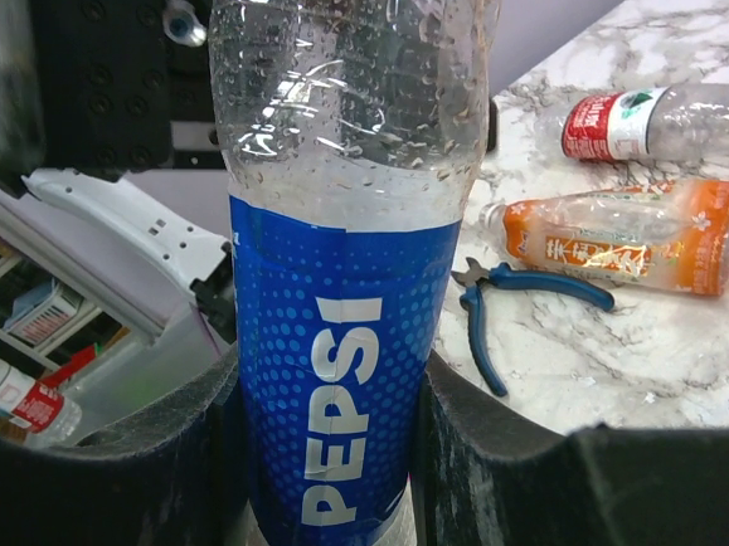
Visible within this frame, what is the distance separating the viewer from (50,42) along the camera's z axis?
0.439 feet

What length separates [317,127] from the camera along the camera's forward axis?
7.6 centimetres

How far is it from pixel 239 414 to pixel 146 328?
2.520 ft

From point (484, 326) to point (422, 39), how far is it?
380 millimetres

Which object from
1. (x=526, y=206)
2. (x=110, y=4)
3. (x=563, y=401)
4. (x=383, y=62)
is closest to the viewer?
(x=383, y=62)

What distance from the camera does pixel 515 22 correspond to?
27.70 inches

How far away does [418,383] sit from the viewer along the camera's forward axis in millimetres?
102

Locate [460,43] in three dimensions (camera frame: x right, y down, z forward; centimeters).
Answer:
(1.5, -3.7, 8.0)

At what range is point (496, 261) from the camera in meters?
0.486

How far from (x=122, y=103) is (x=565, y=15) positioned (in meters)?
0.750

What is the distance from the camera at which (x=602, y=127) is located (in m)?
0.456

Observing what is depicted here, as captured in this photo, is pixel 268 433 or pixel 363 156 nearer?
pixel 363 156

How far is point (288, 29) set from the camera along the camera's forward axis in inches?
2.94

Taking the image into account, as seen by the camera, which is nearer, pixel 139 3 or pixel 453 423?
pixel 453 423

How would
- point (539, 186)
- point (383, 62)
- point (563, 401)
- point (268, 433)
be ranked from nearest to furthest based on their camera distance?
1. point (383, 62)
2. point (268, 433)
3. point (563, 401)
4. point (539, 186)

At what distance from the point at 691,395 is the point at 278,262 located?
32.8cm

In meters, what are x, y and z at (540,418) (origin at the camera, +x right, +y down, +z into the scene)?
(0.127, 0.105, 0.356)

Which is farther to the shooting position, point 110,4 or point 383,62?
point 110,4

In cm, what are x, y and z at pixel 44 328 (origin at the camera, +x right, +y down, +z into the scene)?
(-146.0, 25.5, 220.6)

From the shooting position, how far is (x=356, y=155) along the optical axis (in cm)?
7.7

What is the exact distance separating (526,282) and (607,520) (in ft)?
1.380

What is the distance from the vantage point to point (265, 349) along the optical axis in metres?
0.092

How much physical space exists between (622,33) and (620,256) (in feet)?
1.338
